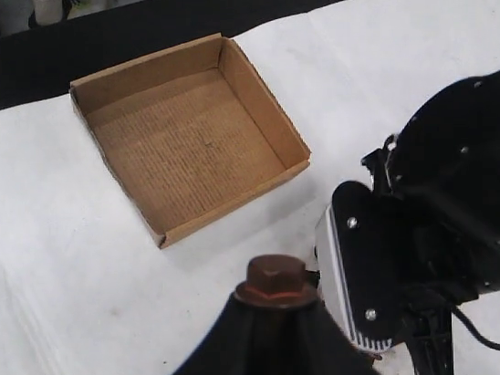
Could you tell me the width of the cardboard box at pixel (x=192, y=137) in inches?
6.5

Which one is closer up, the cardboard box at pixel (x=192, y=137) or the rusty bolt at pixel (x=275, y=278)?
rusty bolt

